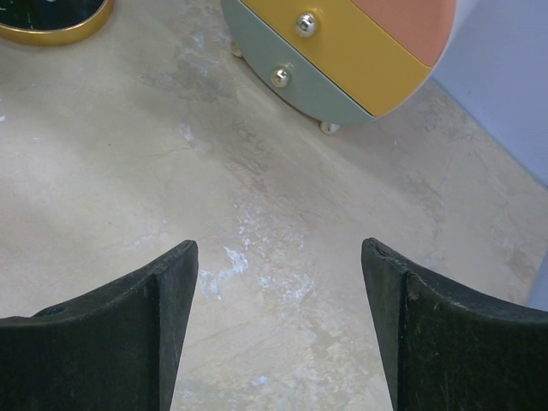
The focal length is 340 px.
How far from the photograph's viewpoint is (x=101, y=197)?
34.6 cm

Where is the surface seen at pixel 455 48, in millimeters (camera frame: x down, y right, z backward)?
(-242, 264, -498)

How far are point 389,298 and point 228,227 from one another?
0.914ft

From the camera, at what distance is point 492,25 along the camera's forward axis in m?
0.449

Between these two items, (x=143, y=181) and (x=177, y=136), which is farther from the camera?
(x=177, y=136)

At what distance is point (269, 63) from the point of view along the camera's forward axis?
382 mm

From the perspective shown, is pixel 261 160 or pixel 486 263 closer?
pixel 261 160

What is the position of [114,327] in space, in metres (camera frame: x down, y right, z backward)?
(0.027, -0.038, -0.077)

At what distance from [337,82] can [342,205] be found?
149 millimetres

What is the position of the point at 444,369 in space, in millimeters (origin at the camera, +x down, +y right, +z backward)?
(36, 37, -75)

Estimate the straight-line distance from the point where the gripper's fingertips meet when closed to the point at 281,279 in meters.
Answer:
0.235

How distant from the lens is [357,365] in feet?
1.231

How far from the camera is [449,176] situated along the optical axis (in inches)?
19.20

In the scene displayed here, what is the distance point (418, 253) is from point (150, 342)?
15.94 inches

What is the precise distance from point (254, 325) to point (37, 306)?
8.08 inches

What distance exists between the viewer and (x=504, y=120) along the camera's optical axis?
529 millimetres

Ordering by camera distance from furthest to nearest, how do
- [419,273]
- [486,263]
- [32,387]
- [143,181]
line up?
1. [486,263]
2. [143,181]
3. [419,273]
4. [32,387]

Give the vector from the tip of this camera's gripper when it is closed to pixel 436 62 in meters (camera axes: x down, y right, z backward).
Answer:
(-0.138, 0.131, -0.127)

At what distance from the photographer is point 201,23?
0.435 meters

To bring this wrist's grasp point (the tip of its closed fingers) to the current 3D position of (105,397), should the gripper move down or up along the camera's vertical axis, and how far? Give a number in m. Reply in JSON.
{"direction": "down", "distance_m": 0.027}

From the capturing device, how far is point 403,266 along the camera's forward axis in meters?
0.107

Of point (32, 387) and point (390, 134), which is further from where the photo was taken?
point (390, 134)

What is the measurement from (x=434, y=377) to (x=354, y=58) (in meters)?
0.297

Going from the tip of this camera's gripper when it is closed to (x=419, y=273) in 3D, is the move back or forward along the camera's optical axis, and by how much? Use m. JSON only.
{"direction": "back", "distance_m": 0.049}

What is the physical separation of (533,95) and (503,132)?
0.072 meters

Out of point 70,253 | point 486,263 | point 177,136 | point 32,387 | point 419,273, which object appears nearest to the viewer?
point 32,387

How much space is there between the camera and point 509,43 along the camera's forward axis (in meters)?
0.453
